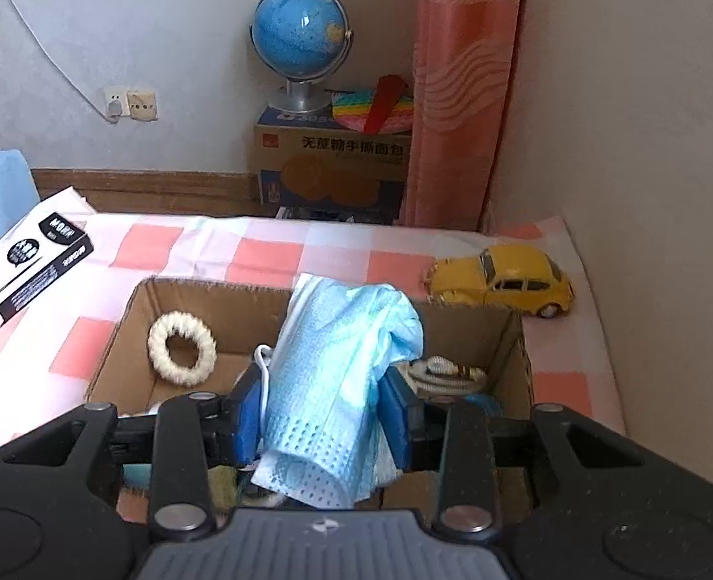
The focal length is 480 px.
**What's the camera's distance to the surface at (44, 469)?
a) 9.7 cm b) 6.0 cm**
b

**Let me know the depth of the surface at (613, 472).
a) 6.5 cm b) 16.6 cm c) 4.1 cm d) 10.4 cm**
a

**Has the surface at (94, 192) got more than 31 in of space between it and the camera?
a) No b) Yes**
b

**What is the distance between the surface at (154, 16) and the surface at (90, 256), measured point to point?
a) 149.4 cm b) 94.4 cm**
b

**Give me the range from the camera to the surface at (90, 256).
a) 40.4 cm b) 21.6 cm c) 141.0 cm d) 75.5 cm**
a

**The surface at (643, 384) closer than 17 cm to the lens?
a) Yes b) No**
b

